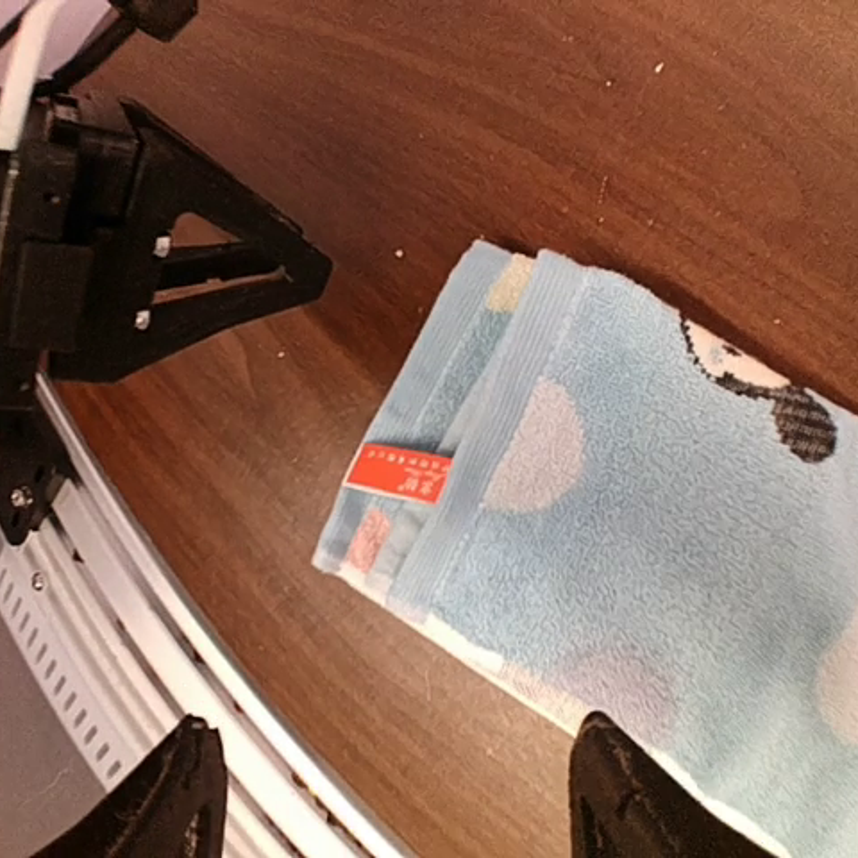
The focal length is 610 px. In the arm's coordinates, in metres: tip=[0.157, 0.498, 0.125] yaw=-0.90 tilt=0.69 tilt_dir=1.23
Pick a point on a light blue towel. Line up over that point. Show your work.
Light blue towel: at (671, 544)
Spot straight below the gripper: (517, 643)
Offset right in the picture: about 0.047 m
Offset up in the picture: about 0.029 m
Picture right, in the arm's axes = (cos(yaw), sin(yaw)) = (cos(-0.90), sin(-0.90)) = (0.622, -0.783)
Picture up, in the arm's axes = (-sin(yaw), cos(yaw)) = (0.783, 0.622)
Move = offset right * picture right + offset up * picture up = 0.047 * (0.622, -0.783) + 0.029 * (0.783, 0.622) = (0.052, -0.019) m
Target = tip + move = (0.157, 0.498) + (0.052, -0.019) = (0.209, 0.479) m
Length of the move = sqrt(0.052^2 + (-0.019)^2) = 0.055 m
Lined up before the move (within 0.02 m)? 0.055 >= 0.02, so no
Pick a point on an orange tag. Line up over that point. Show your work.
Orange tag: at (394, 472)
Spot straight below the gripper: (517, 643)
Offset right in the picture: about -0.036 m
Offset up in the picture: about 0.054 m
Picture right, in the arm's axes = (cos(yaw), sin(yaw)) = (cos(-0.90), sin(-0.90)) = (0.622, -0.783)
Picture up, in the arm's axes = (-sin(yaw), cos(yaw)) = (0.783, 0.622)
Move = offset right * picture right + offset up * picture up = -0.036 * (0.622, -0.783) + 0.054 * (0.783, 0.622) = (0.020, 0.062) m
Target = tip + move = (0.157, 0.498) + (0.020, 0.062) = (0.177, 0.560) m
Length of the move = sqrt(0.020^2 + 0.062^2) = 0.065 m
Lined up before the move (within 0.02 m)? 0.065 >= 0.02, so no
